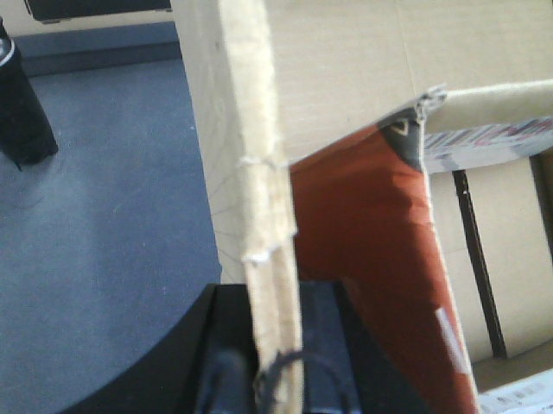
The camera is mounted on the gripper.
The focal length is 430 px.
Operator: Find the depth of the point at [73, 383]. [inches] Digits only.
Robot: 18.6
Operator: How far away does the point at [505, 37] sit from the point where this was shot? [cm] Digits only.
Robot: 31.5
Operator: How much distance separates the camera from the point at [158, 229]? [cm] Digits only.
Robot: 60.2
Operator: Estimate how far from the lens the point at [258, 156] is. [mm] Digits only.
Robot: 78
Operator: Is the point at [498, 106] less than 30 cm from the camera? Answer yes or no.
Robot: yes
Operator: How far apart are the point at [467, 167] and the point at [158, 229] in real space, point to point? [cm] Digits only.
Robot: 43.1
